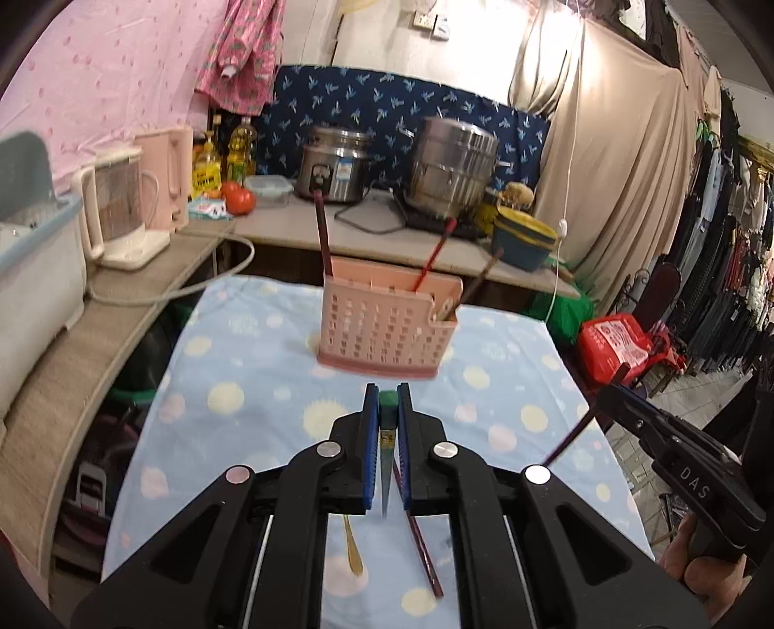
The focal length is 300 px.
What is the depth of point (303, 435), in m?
0.331
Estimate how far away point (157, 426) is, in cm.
27.5
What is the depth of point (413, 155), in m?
0.865
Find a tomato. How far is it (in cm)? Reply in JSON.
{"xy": [240, 202], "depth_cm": 72.3}
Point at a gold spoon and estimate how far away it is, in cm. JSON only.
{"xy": [353, 555], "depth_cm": 22.3}
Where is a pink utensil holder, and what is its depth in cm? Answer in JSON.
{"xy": [377, 328], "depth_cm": 39.4}
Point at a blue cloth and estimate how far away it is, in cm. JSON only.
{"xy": [375, 103], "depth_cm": 96.6}
